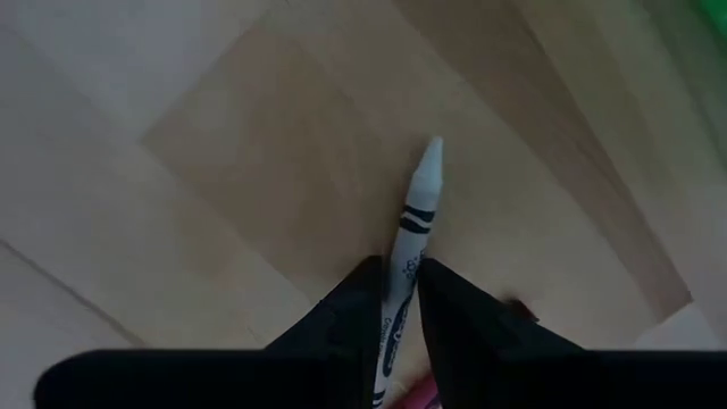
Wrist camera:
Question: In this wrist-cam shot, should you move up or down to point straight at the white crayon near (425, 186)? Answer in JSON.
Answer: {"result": "up"}

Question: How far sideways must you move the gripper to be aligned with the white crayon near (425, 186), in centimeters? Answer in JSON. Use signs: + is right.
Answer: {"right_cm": 0.4}

